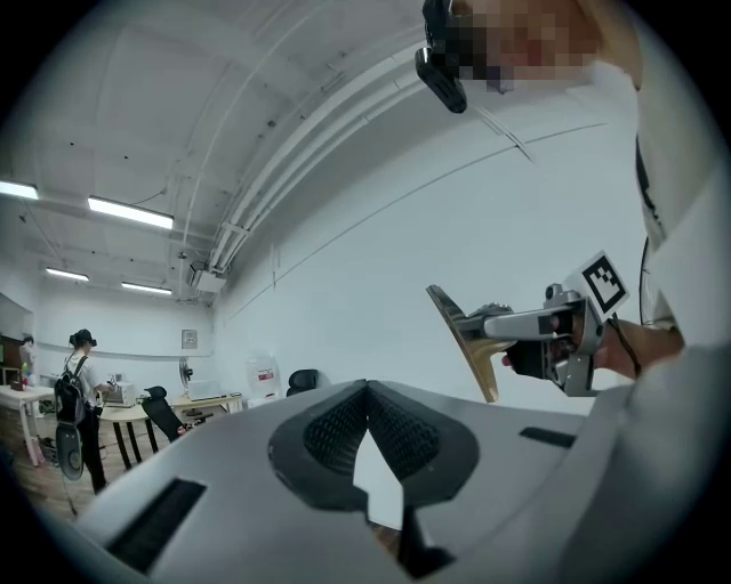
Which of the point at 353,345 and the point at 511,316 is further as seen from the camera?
the point at 353,345

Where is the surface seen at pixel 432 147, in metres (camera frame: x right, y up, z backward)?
(0.513, 1.141, -1.074)

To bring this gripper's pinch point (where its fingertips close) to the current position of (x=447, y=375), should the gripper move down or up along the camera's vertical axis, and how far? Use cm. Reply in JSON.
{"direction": "down", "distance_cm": 41.6}

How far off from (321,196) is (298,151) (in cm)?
57.2

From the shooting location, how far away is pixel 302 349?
5.140 feet

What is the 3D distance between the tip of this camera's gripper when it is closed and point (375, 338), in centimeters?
107.3

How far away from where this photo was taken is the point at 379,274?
1.202 m

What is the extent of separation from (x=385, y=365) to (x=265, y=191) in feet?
6.594

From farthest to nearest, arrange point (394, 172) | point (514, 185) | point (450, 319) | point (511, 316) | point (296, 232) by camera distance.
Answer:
point (296, 232), point (394, 172), point (514, 185), point (450, 319), point (511, 316)

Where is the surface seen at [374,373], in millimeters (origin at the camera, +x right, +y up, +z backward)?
(47, -556, -1108)

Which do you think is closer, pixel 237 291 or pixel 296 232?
pixel 296 232

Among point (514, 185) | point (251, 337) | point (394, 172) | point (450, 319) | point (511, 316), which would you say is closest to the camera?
point (511, 316)

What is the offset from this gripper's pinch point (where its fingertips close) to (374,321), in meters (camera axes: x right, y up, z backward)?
(0.040, -0.147, -1.065)

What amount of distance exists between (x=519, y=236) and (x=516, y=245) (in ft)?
0.184

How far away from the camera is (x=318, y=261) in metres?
1.597

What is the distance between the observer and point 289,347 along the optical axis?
5.545ft

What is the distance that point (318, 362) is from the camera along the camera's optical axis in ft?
4.673

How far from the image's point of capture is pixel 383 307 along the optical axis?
3.771ft

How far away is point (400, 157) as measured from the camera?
1231 mm

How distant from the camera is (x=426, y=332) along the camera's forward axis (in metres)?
0.967

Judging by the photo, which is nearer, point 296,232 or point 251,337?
point 296,232

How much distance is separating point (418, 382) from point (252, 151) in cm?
327.0

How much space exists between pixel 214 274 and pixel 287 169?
2880mm

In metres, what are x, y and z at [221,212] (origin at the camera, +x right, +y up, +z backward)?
(-2.574, 1.406, -2.341)

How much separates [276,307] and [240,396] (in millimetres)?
1794

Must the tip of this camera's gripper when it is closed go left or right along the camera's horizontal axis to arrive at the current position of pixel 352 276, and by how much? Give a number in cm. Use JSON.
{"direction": "left", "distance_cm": 12.3}

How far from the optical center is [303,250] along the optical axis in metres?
1.772
